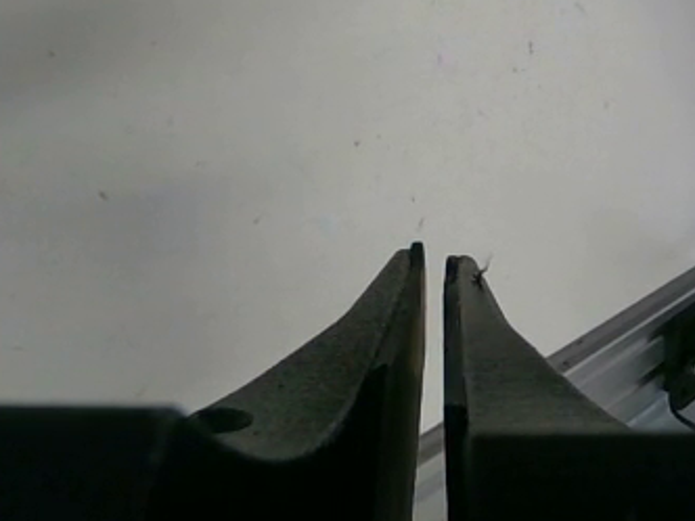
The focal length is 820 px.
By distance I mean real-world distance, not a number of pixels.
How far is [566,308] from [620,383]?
3.48 inches

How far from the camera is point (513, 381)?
87mm

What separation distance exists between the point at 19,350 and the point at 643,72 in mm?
360

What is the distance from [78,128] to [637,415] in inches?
16.37

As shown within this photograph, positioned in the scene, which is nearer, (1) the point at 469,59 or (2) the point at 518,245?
(1) the point at 469,59

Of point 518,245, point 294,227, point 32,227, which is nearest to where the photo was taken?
point 32,227

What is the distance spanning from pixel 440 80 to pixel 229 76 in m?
0.107

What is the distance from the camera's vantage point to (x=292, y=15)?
31.8 centimetres

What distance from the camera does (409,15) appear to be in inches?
13.82

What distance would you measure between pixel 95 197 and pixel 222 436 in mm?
237

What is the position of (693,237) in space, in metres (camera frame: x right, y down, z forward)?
(0.241, -0.015, 0.546)

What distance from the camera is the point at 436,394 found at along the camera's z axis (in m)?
0.085

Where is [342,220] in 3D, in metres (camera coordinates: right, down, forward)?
(-0.001, -0.018, 0.359)

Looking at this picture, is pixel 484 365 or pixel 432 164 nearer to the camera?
pixel 484 365

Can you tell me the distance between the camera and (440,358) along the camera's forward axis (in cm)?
9.5

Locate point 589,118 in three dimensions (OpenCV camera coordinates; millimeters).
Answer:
(136, -80, 443)

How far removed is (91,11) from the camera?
0.904ft

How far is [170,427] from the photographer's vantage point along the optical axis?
0.036 metres

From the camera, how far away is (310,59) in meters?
0.329

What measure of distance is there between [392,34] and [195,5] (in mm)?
91

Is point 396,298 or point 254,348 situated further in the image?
point 254,348

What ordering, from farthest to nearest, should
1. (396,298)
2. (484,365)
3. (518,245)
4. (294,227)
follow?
(518,245)
(294,227)
(396,298)
(484,365)

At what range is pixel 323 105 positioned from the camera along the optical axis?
0.338m
